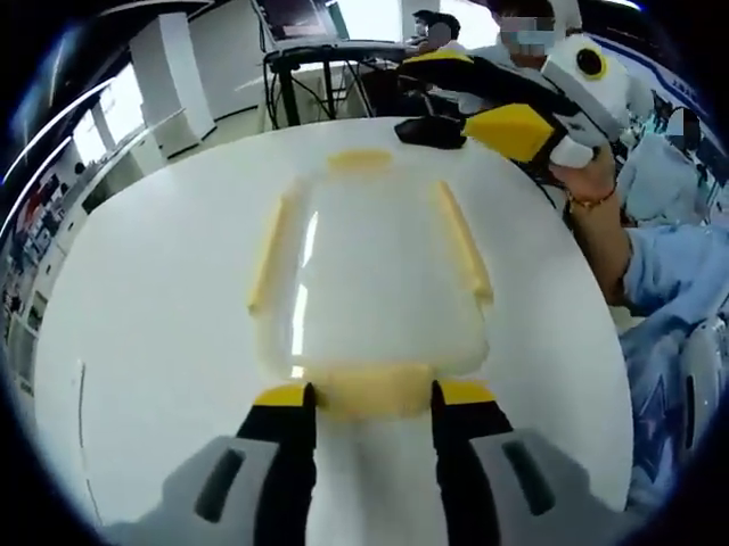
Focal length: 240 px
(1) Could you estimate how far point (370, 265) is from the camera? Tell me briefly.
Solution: About 16.9 cm.
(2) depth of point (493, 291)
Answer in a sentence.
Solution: I'd estimate 15.2 cm.
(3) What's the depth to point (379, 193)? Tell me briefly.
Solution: Depth: 21.6 cm.
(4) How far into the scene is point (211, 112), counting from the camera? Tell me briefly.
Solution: Somewhere near 270.0 cm.
